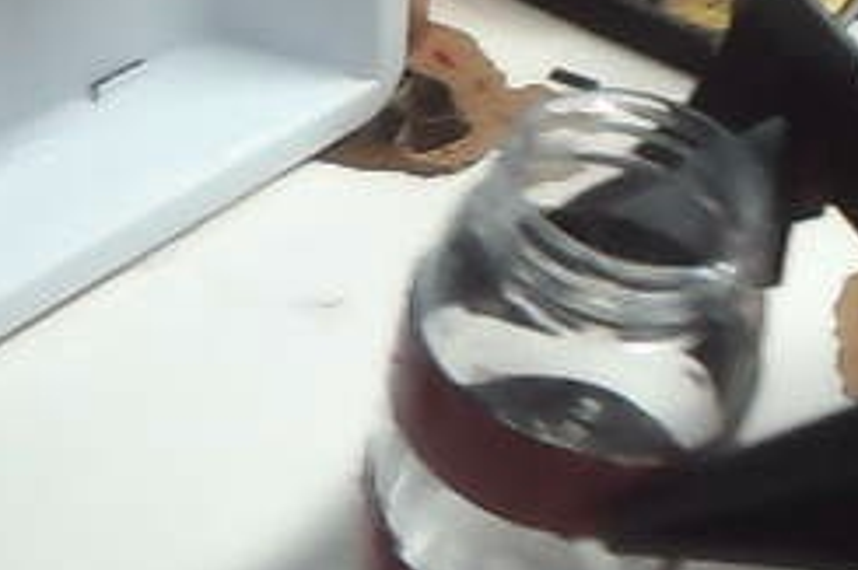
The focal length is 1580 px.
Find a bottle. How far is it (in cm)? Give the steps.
Pixel: (576, 351)
Edges: (398, 348), (701, 449)
Size in the image = sqrt((701 - 398)**2 + (449 - 348)**2) = 319 px
Actual size ~ 4.9 cm
Depth = focal length * actual size / size in the image = 1580 * 4.9 / 319 = 24.3 cm
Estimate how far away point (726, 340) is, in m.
0.24
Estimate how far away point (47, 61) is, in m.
0.44
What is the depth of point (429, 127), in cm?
49.8
